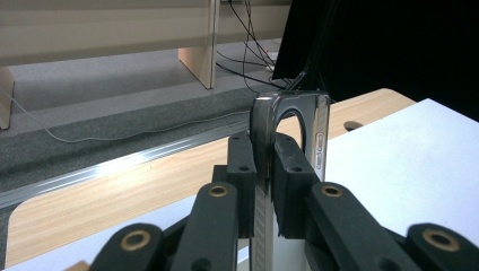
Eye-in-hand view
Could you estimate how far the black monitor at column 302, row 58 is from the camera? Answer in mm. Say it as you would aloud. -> One thousand five hundred two millimetres
